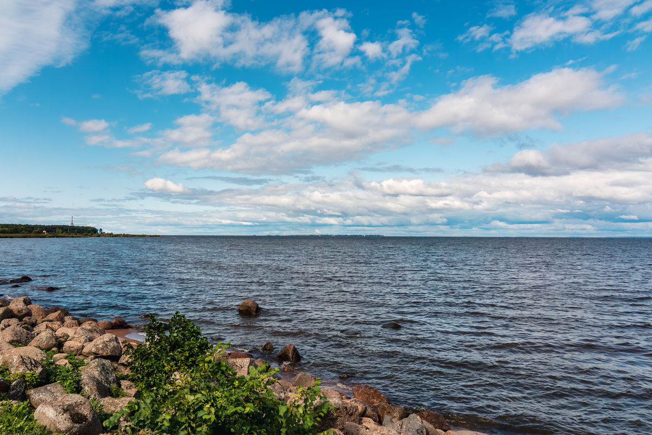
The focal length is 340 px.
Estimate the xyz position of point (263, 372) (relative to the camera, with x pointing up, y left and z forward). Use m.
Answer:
(-3.45, 1.39, 7.62)

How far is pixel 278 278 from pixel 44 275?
1355 inches

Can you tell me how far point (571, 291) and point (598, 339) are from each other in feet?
64.4

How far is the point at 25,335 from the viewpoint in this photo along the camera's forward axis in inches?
600

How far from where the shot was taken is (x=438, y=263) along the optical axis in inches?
2813

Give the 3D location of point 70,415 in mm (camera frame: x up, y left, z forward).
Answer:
(-4615, 5957, 7945)

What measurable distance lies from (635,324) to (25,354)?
3657 centimetres

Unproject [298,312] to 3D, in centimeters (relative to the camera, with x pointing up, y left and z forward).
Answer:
(-808, 238, 2905)

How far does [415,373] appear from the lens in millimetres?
17312

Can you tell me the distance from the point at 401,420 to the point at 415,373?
16.3 feet

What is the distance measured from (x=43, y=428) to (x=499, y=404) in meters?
15.7

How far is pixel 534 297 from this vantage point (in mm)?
35688

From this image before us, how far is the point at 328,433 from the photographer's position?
6711mm

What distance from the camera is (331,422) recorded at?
991 centimetres

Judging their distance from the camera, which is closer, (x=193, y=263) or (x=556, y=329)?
(x=556, y=329)

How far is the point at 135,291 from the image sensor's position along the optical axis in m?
38.2

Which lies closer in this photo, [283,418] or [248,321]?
[283,418]

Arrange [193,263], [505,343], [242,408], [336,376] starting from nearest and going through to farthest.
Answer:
[242,408] → [336,376] → [505,343] → [193,263]

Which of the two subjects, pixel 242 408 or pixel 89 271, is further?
pixel 89 271

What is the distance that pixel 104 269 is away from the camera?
57.5m

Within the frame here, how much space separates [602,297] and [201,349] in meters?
41.7

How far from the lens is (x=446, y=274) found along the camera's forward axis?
53.1m

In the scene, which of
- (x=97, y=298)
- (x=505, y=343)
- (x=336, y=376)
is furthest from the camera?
(x=97, y=298)
